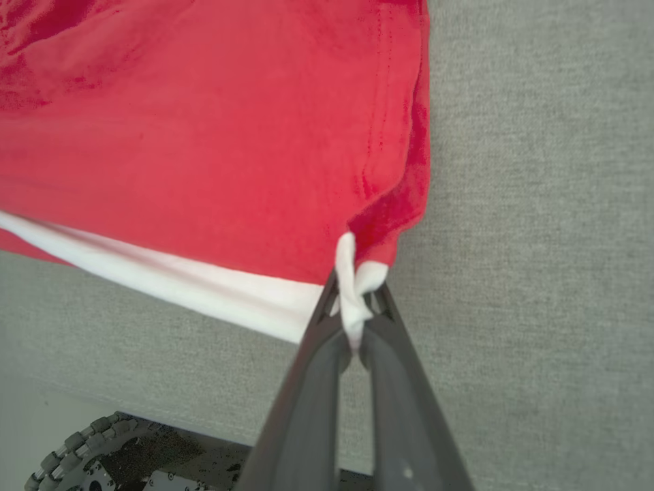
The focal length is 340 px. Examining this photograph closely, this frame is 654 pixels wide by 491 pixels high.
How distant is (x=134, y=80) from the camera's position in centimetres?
18.6

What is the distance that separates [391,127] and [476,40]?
0.168ft

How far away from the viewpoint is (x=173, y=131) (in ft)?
0.560

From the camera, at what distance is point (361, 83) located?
14.2 centimetres

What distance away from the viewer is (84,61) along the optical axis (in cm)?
19.6

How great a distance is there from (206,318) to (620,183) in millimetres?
180

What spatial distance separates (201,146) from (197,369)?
0.109 m

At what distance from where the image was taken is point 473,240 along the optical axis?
0.124 meters

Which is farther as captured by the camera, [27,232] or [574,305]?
[27,232]

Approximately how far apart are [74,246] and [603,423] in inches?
9.46

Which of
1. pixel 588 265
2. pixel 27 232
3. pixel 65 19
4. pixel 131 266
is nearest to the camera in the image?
pixel 588 265

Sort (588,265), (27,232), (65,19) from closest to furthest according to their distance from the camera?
(588,265) → (27,232) → (65,19)

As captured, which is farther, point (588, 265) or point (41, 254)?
point (41, 254)

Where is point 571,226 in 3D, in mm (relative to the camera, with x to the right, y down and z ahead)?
(86, -7, 113)

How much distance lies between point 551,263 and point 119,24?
0.811 feet

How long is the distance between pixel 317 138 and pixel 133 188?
9.7cm

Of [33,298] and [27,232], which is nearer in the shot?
[27,232]

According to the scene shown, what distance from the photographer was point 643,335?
10.4 centimetres

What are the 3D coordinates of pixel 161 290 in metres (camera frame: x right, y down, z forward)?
(-0.077, 0.021, 0.160)

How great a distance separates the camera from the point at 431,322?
5.01 inches

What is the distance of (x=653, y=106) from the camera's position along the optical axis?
0.109 m

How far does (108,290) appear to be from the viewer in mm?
191

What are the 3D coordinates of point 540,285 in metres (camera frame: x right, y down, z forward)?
(0.075, 0.014, 0.115)
